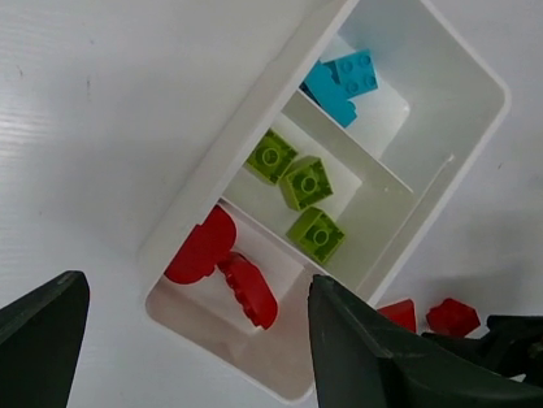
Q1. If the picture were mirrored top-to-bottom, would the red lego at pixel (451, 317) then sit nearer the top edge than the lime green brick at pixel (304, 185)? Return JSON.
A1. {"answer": "yes"}

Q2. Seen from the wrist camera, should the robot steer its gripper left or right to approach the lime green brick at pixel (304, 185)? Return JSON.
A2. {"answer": "right"}

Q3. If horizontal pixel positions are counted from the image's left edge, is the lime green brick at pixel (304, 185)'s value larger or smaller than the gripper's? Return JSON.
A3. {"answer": "larger"}

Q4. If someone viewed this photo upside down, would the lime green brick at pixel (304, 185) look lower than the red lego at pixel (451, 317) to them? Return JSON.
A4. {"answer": "yes"}

